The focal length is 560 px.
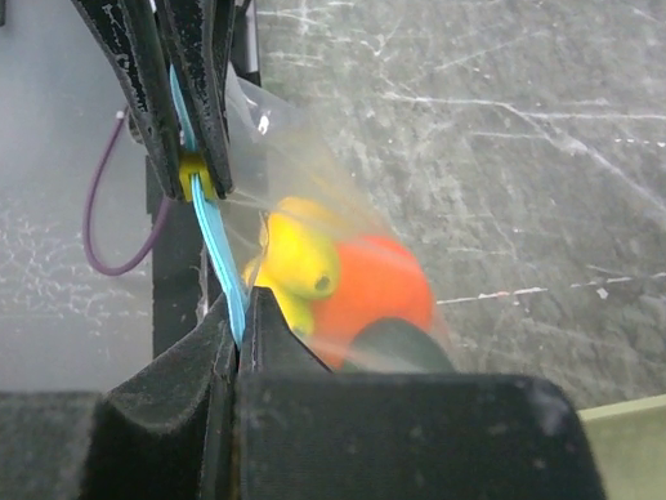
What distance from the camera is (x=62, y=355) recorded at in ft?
1.705

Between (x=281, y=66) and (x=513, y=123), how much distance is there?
0.228 meters

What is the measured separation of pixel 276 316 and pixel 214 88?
0.059 metres

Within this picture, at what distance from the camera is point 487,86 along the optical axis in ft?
1.645

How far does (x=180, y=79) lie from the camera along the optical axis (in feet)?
0.412

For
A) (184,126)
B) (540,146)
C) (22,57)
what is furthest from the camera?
(22,57)

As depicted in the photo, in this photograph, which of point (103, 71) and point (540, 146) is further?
point (103, 71)

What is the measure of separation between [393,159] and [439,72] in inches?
3.62

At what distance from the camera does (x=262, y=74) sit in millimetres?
558

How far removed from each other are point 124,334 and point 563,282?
380mm

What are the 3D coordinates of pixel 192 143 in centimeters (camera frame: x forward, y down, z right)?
(14.3, -2.8, -3.7)

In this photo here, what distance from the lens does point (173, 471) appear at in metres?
0.049

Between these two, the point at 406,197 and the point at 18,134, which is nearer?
the point at 406,197

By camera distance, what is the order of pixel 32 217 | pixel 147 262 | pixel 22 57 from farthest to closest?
pixel 22 57 → pixel 32 217 → pixel 147 262

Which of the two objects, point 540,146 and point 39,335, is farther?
point 39,335

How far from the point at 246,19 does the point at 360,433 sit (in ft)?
1.964

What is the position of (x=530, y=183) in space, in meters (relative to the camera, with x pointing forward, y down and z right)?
(0.472, -0.055, 0.159)

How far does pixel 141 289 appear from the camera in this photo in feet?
1.705

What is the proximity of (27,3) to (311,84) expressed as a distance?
417 millimetres

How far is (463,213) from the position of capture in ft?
1.567

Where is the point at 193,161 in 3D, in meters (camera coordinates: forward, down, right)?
(0.147, -0.024, -0.038)

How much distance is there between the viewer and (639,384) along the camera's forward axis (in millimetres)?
420

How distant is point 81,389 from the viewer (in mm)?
506
